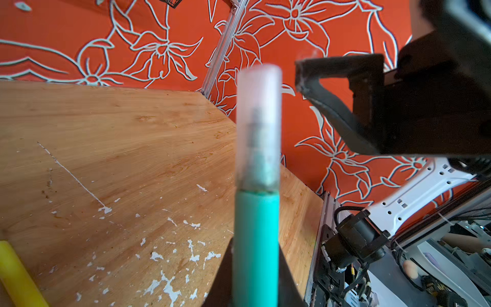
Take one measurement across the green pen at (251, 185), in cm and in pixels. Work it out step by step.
True size ≈ 1.3 cm
Edges: (236, 185), (279, 186)
Apparent size = √((279 − 236)² + (186 − 185)²) = 43 px
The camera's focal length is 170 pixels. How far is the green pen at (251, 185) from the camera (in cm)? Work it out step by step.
Depth = focal length × true size / apparent size = 170 × 1.3 / 43 = 5.1 cm
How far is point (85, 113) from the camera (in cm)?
39.4
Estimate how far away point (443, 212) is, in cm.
55.6
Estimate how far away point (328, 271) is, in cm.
40.1
